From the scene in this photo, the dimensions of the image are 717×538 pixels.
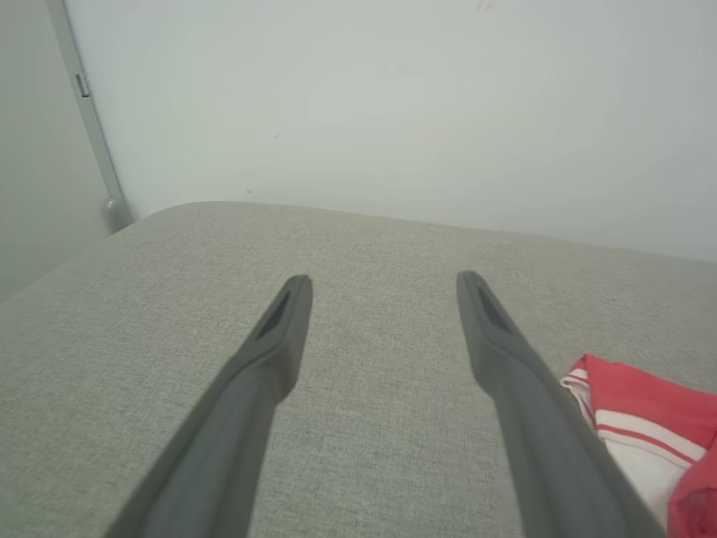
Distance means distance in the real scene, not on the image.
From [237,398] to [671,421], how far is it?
253 millimetres

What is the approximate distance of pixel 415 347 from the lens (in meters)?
0.27

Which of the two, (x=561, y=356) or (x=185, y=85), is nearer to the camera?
(x=561, y=356)

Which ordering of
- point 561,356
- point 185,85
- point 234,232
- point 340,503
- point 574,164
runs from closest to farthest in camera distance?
1. point 340,503
2. point 561,356
3. point 234,232
4. point 574,164
5. point 185,85

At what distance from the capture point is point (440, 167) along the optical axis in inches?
23.72

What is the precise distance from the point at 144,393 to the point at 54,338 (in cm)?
10.3

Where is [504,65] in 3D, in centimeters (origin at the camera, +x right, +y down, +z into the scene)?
(21.2, -29.8, 50.0)

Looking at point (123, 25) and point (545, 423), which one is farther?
point (123, 25)

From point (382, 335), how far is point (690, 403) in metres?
0.21

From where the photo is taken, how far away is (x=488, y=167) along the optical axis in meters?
0.58

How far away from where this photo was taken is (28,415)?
23.3cm

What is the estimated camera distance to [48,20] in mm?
588

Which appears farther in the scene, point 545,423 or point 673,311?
point 673,311

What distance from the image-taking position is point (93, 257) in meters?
0.40

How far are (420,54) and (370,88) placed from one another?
9.1cm

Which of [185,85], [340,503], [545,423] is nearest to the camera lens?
[545,423]

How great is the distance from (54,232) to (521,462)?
0.83 m

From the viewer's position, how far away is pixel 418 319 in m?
0.29

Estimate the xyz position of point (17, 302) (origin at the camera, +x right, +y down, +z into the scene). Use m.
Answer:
(-0.289, 0.028, 0.333)

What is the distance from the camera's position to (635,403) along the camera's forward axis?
205 millimetres

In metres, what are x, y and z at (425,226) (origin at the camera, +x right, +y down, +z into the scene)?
(0.084, -0.054, 0.454)

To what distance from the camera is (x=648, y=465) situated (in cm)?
18.5

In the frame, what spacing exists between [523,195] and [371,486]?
21.30 inches
